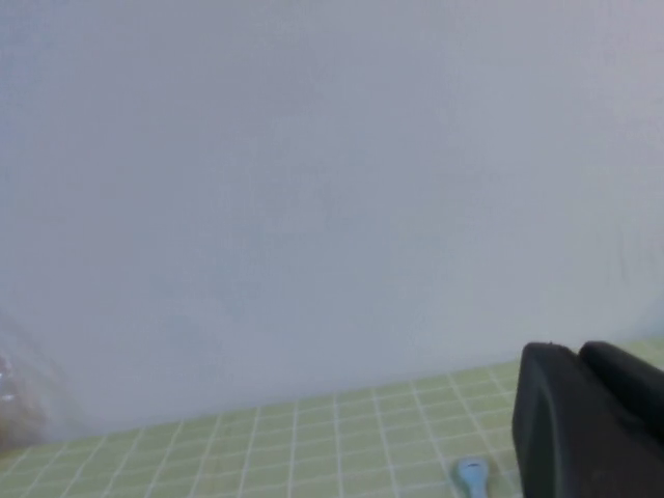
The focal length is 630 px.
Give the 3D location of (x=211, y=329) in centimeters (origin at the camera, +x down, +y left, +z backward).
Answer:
(8.8, 14.6, -75.0)

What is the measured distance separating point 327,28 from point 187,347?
1.301ft

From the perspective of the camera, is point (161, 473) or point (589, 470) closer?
point (589, 470)

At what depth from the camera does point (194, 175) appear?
0.69 metres

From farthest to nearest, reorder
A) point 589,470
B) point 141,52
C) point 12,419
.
point 12,419
point 141,52
point 589,470

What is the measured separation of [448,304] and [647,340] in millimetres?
242

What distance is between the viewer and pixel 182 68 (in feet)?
2.17

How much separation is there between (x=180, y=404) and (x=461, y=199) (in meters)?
0.42

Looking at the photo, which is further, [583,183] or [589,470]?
[583,183]

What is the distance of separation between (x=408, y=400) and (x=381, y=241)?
187 millimetres

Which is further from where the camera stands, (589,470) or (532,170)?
(532,170)

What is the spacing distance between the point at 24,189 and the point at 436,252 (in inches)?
18.25

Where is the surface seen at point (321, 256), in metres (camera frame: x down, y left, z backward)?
(0.002, 0.015, -0.725)

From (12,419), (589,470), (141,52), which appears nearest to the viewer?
(589,470)

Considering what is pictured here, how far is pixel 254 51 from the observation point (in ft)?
2.16

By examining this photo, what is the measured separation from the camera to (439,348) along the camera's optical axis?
0.77m

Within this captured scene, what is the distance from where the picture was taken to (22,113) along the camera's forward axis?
674 millimetres

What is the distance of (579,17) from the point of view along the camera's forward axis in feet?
2.17

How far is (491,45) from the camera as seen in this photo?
0.67m

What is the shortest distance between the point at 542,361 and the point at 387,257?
624mm

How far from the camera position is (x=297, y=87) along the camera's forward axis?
26.35 inches

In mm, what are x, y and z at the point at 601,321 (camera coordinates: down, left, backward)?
(79, -321, -765)

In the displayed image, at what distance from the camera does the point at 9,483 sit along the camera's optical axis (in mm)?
721
